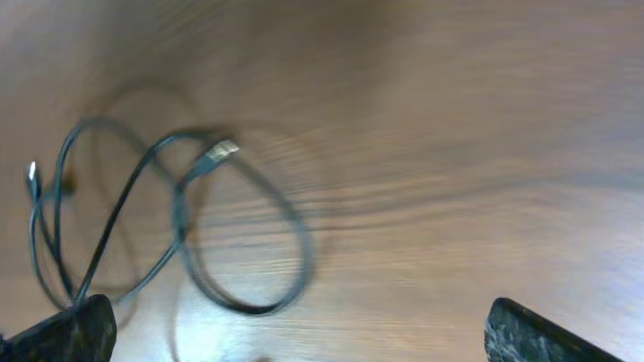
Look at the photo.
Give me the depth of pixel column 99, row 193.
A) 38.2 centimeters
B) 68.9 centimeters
A
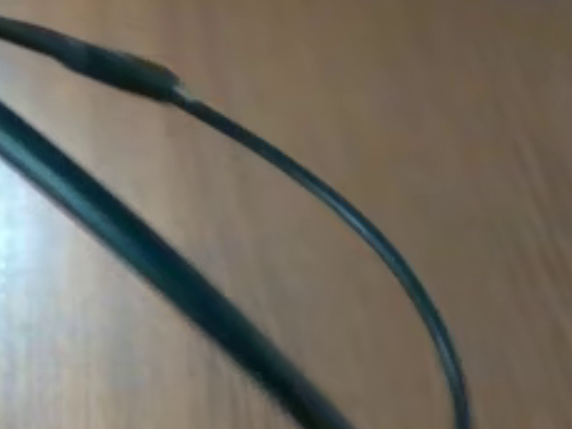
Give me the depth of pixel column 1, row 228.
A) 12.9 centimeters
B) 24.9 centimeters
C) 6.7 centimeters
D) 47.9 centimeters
D
